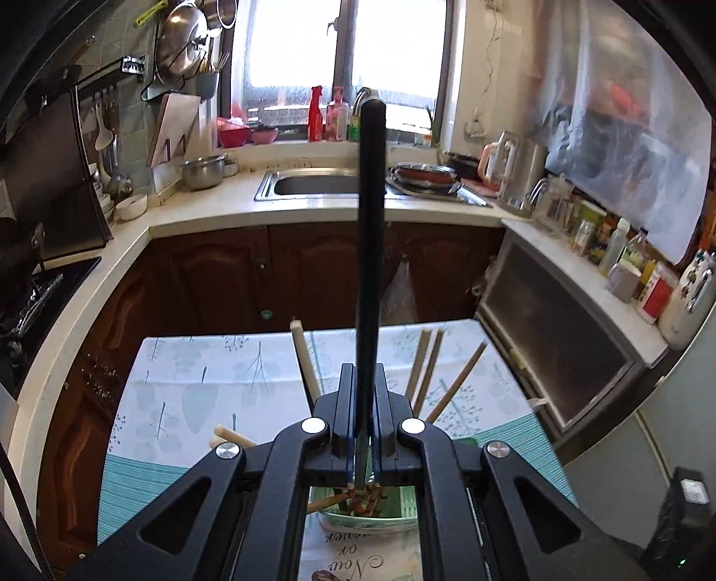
**So how far away from us is pixel x=559, y=137 in this picture?**
Approximately 27.6 inches.

**So how far away from us is the black chopstick near x=370, y=250 in this picture?**
Approximately 2.5 inches.

**So how far away from us is pixel x=455, y=369 in this picture?**
Approximately 16.7 inches.

